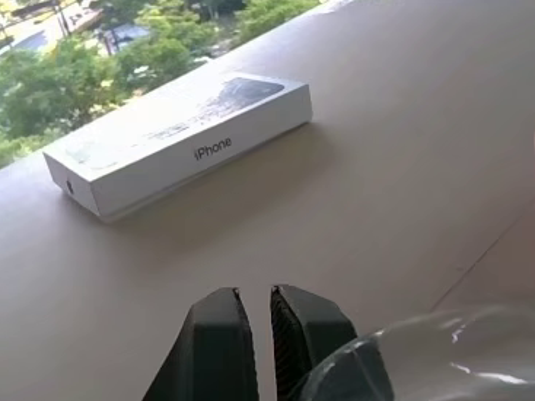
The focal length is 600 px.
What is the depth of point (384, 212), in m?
0.299
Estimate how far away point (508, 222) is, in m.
0.264
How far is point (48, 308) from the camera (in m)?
0.306
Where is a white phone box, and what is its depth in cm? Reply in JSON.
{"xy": [180, 142], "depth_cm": 37.2}
